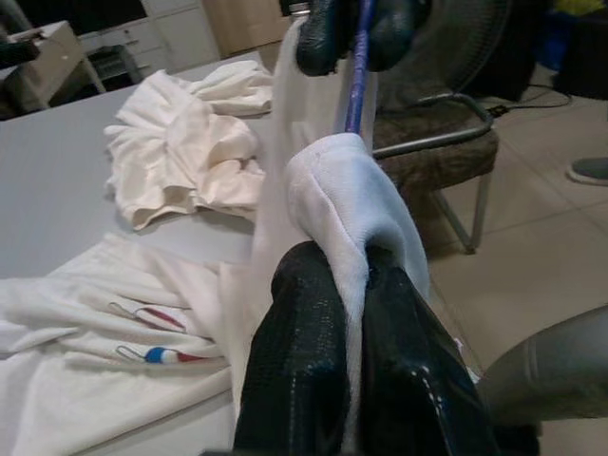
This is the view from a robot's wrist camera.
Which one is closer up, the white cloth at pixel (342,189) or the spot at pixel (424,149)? The white cloth at pixel (342,189).
